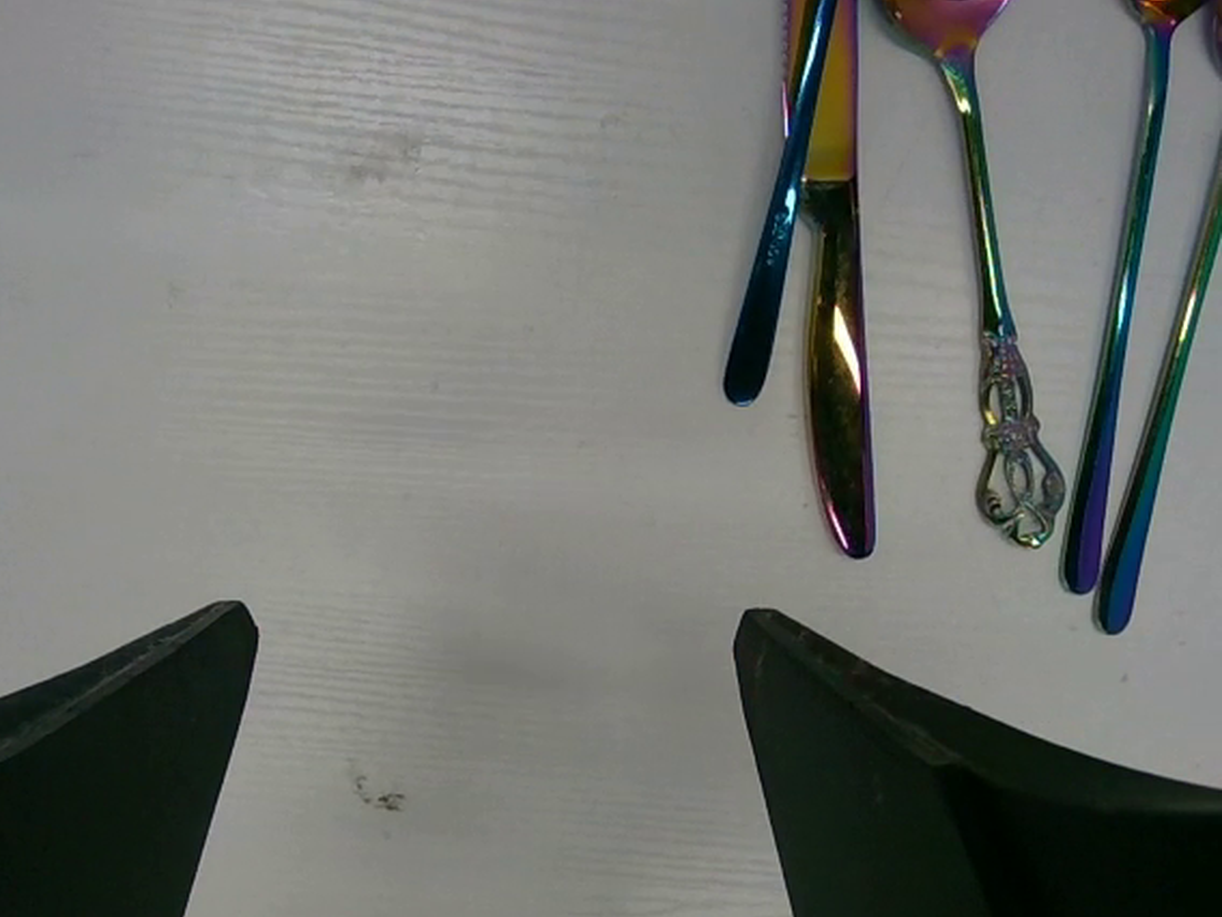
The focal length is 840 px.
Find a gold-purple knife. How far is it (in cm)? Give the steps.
Pixel: (837, 358)
Endpoints: (826, 53), (844, 550)
Apparent size = sqrt((844 - 826)^2 + (550 - 53)^2) = 497 px
Physical size ≈ 13.5 cm
Distance from the camera = focal length * physical size / apparent size = 840 * 13.5 / 497 = 22.8 cm
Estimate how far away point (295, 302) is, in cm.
23.3
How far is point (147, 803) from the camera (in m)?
0.11
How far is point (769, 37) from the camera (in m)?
0.22
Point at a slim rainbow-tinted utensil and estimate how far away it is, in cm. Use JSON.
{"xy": [1018, 483], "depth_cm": 24.5}
